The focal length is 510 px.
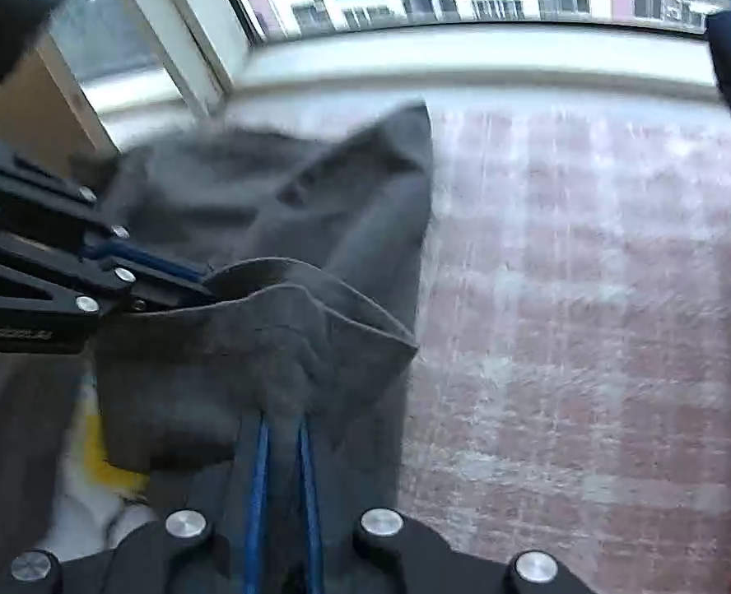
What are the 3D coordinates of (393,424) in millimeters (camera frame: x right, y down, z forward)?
(11, 48, 188)

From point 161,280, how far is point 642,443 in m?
0.187

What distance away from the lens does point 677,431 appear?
0.166 m

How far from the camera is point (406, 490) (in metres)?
0.180

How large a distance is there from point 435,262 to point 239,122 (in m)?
0.183

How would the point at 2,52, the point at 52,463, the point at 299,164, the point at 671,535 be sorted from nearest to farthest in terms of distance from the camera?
the point at 2,52 < the point at 671,535 < the point at 52,463 < the point at 299,164

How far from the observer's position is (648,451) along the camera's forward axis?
0.544 feet

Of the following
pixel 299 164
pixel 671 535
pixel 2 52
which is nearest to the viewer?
pixel 2 52

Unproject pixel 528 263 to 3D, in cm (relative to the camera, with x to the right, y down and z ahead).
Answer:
(7.5, -1.5, 22.4)

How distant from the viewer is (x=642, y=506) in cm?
15.5

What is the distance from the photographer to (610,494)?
0.161m

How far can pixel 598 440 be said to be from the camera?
174mm

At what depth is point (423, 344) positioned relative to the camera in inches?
8.40

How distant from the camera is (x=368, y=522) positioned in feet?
0.252

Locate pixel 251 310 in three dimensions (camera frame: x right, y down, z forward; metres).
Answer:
(-0.033, 0.004, 0.146)

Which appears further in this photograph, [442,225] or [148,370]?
[442,225]

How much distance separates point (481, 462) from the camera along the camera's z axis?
0.591 feet

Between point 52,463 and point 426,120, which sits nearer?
point 52,463

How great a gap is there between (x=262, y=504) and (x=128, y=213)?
239 mm

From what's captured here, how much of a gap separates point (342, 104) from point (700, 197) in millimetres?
226

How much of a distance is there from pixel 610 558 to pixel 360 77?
307 mm

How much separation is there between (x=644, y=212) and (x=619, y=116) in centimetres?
7.5

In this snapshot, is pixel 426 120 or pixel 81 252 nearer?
pixel 81 252
